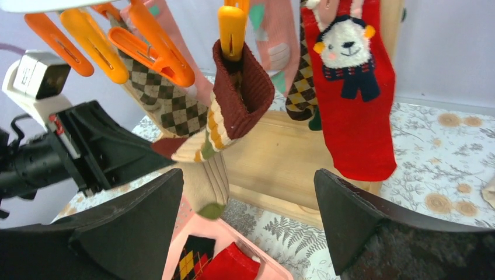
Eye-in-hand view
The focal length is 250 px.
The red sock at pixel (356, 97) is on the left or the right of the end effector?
right
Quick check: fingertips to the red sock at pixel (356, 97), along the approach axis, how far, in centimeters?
~11.4cm
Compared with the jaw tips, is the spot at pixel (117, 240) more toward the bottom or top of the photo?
bottom
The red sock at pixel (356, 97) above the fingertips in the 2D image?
yes
